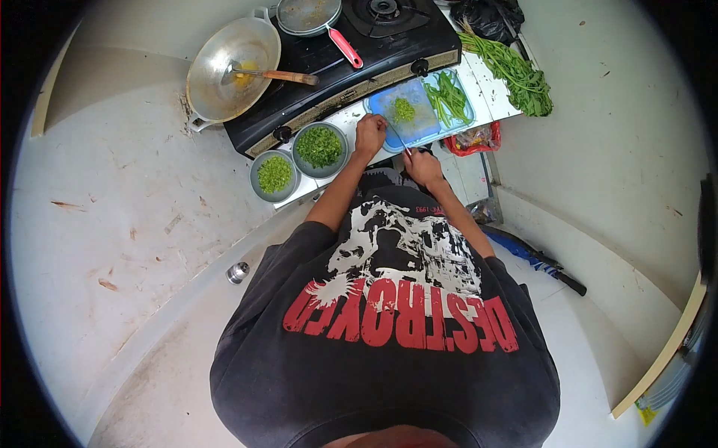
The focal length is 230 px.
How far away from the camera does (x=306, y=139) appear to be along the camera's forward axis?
608 millimetres

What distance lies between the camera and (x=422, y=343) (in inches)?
7.92

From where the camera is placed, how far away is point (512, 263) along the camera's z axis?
1.020m

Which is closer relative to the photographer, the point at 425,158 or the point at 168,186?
the point at 168,186

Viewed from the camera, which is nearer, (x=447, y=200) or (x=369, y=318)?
(x=369, y=318)

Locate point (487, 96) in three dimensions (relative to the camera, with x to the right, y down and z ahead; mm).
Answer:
(394, -436, 563)

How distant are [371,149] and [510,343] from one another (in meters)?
0.483

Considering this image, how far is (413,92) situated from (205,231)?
2.137 ft

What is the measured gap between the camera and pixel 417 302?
24.2 cm

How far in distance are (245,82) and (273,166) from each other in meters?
0.283

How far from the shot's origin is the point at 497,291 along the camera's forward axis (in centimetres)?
27.6

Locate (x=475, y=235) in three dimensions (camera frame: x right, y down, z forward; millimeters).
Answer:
(229, 5, 434)

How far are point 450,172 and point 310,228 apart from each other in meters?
1.299

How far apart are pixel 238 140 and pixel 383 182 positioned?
0.434m

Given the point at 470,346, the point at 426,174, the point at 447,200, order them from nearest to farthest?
the point at 470,346 → the point at 447,200 → the point at 426,174

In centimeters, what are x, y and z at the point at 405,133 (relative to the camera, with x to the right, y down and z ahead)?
(11.6, -28.3, 60.4)

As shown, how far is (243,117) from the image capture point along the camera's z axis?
0.519 m

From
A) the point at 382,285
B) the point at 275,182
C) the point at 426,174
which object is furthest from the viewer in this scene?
the point at 275,182

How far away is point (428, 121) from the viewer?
58.9cm

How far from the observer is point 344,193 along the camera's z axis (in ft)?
1.537

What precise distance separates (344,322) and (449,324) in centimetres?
11.3

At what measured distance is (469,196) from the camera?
1.466m

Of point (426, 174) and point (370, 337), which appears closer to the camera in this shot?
point (370, 337)
